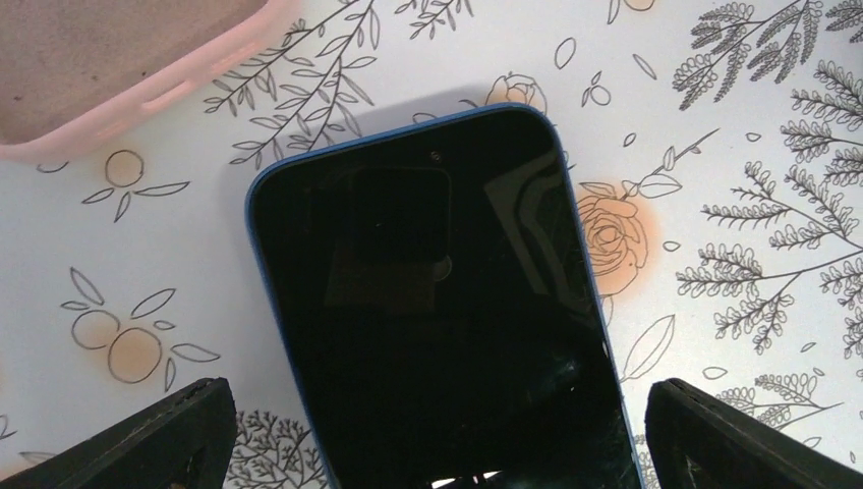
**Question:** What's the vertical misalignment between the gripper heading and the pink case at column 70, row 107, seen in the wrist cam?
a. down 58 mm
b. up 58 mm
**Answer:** b.

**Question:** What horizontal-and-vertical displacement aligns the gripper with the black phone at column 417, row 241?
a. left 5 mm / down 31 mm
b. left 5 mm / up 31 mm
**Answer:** b.

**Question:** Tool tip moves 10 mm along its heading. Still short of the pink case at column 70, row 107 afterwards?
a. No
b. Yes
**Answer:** b.

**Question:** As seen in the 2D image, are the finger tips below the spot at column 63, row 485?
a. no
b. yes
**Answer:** a.

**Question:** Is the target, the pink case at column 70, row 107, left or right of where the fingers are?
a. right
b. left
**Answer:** b.

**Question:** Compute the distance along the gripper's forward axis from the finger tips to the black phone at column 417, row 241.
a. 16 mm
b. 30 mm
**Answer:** a.

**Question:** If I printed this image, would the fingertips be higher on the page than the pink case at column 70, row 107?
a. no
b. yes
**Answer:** a.

